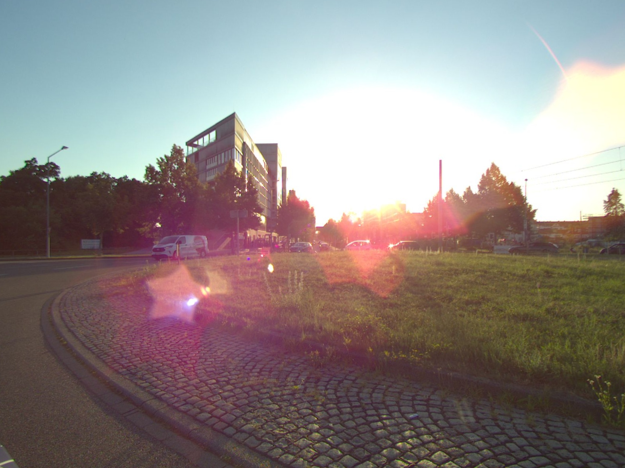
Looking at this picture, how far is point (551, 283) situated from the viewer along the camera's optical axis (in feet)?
32.2

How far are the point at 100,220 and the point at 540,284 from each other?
43.7m

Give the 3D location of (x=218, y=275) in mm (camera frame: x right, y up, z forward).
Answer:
(-3254, -1381, 13464)

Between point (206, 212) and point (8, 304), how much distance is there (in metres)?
38.0

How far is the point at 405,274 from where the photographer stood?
1197 centimetres

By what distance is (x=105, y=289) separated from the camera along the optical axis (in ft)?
35.8

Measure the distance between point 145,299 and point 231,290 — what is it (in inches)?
75.5

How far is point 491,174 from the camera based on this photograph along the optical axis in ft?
233

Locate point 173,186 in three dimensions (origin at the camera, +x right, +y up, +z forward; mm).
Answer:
(-17758, 5876, 49460)

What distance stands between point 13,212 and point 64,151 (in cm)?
1886

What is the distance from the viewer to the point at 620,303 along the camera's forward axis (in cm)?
686

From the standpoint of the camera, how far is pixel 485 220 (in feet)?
231

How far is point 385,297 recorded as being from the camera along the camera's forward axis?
7945 millimetres

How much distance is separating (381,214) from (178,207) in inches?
1117

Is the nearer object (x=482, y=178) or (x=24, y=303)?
(x=24, y=303)

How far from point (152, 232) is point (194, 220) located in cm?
509

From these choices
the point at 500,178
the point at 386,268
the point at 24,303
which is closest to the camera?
the point at 24,303

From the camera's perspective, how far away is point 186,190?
4842 centimetres

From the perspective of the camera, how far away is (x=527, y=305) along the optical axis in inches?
271

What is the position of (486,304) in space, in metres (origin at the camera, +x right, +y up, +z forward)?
(3.04, -1.20, 7.16)

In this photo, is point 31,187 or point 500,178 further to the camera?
point 500,178

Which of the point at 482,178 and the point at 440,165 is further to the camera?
the point at 482,178

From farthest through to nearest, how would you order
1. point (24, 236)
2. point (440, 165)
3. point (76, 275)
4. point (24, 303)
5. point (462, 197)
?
1. point (462, 197)
2. point (24, 236)
3. point (440, 165)
4. point (76, 275)
5. point (24, 303)
